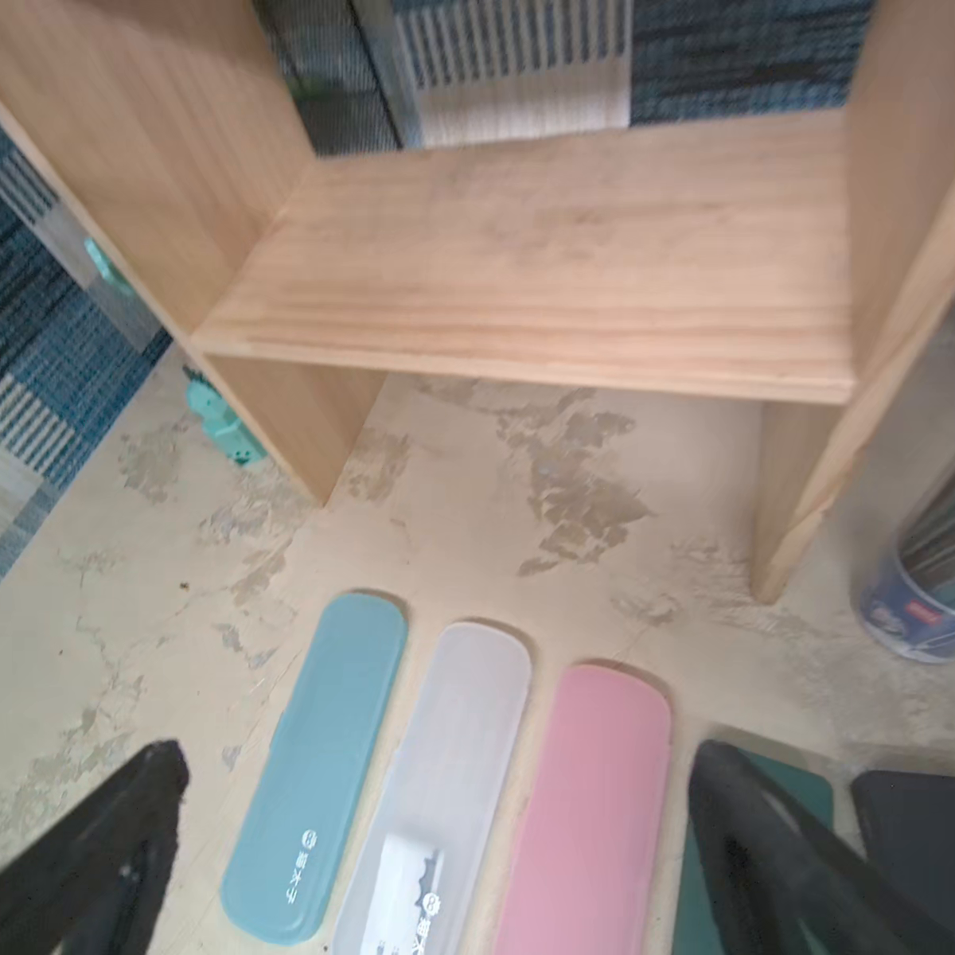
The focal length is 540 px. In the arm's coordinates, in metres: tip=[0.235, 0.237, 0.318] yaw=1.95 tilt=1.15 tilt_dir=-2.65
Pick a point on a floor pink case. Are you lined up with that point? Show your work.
Floor pink case: at (585, 853)
Where the gripper would land if it went straight down: (566, 888)
Error right in the image ~ 0.015 m
Error up in the image ~ 0.016 m
Image right, in the arm's axes = (cos(yaw), sin(yaw)) = (cos(1.95), sin(1.95)) = (-0.370, 0.929)
Image up, in the arm's axes = (-sin(yaw), cos(yaw)) = (-0.929, -0.370)
Move = error right * image right + error up * image up = 0.015 * (-0.370, 0.929) + 0.016 * (-0.929, -0.370) = (-0.020, 0.008) m
Target = tip + move = (0.235, 0.237) + (-0.020, 0.008) = (0.215, 0.245) m
Distance to move = sqrt((-0.020)**2 + 0.008**2) = 0.022 m
Lined up (within 0.02 m)? 0.022 >= 0.02, so no
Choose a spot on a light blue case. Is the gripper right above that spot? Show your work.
Light blue case: at (278, 880)
Where the gripper would land if it went straight down: (566, 888)
Error right in the image ~ -0.194 m
Error up in the image ~ 0.005 m
Image right, in the arm's axes = (cos(yaw), sin(yaw)) = (cos(1.95), sin(1.95)) = (-0.370, 0.929)
Image up, in the arm's axes = (-sin(yaw), cos(yaw)) = (-0.929, -0.370)
Move = error right * image right + error up * image up = -0.194 * (-0.370, 0.929) + 0.005 * (-0.929, -0.370) = (0.067, -0.182) m
Target = tip + move = (0.235, 0.237) + (0.067, -0.182) = (0.302, 0.055) m
Distance to move = sqrt(0.067**2 + (-0.182)**2) = 0.194 m
Lined up (within 0.02 m)? 0.194 >= 0.02, so no
